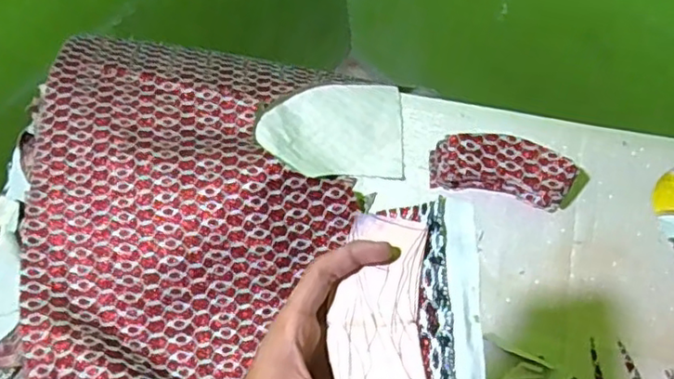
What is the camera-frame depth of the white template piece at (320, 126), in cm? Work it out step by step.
Edge pixels: (255, 129), (402, 132)
Actual span across the line of sight: about 18.3 cm
Span in pixels = sqrt((402 - 255)^2 + (132 - 129)^2) = 147 px
Focal length: about 620 px
Depth = focal length * actual span / span in pixels = 620 * 18.3 / 147 = 77.2 cm
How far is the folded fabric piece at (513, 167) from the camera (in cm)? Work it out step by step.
Edge pixels: (429, 153), (574, 182)
Actual span across the line of sight: about 17.3 cm
Span in pixels = sqrt((574 - 429)^2 + (182 - 153)^2) = 148 px
Depth = focal length * actual span / span in pixels = 620 * 17.3 / 148 = 72.5 cm
